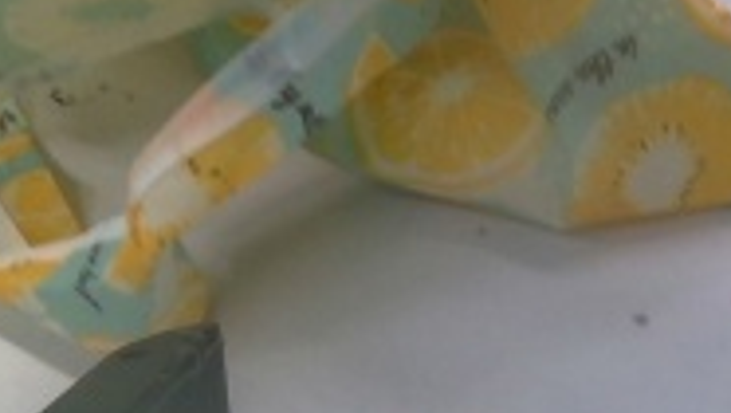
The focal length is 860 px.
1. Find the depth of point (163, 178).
That's 6.9 inches.
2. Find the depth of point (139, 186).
That's 7.0 inches.
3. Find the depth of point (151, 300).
That's 7.3 inches.
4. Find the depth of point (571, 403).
That's 6.4 inches.
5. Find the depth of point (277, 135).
That's 6.8 inches.
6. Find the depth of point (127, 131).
That's 10.2 inches.
